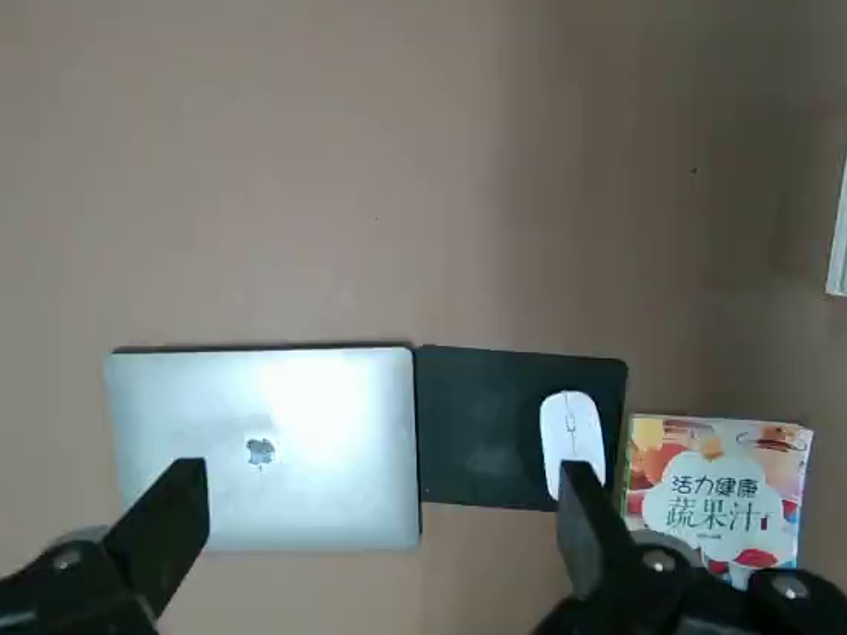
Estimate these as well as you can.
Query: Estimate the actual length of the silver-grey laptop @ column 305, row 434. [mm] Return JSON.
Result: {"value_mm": 304}
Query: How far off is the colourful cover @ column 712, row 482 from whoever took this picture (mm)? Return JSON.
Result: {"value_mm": 581}
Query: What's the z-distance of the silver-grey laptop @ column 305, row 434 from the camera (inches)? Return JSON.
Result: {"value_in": 23.1}
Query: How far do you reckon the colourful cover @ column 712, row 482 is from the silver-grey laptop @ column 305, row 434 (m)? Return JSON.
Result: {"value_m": 0.403}
